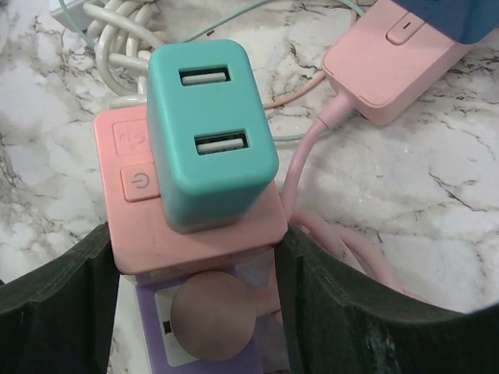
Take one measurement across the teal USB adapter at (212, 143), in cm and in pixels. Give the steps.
Physical size ≈ 5.4 cm
Edges: (192, 42), (228, 223)
Size in pixels = √((228 − 192)² + (223 − 42)²) = 185 px
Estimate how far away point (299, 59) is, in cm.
23.0
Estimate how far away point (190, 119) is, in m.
0.095
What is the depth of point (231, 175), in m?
0.092
